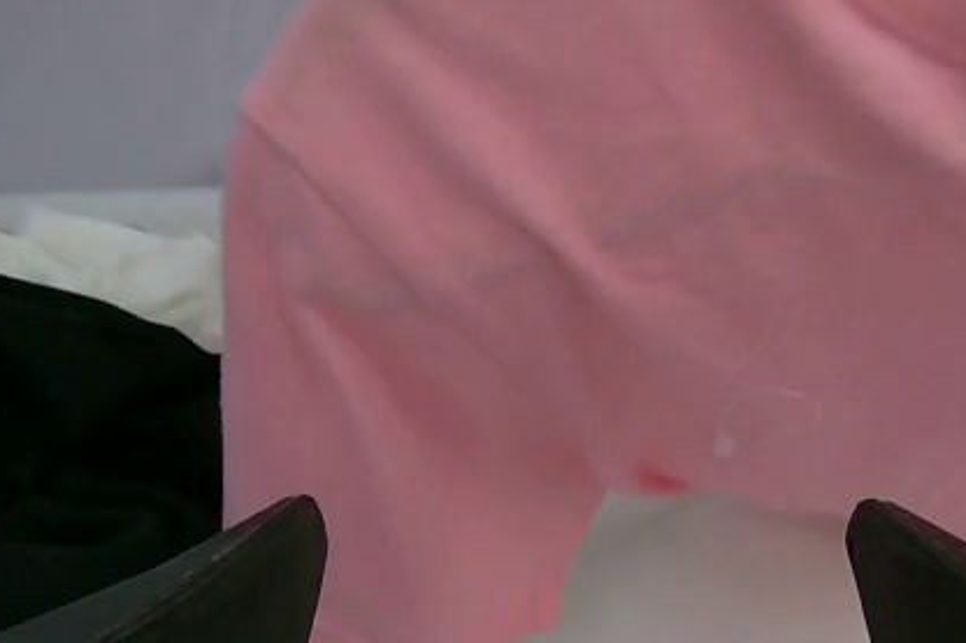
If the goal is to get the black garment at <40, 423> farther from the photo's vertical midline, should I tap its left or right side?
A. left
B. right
B.
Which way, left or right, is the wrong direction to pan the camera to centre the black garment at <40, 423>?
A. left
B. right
B.
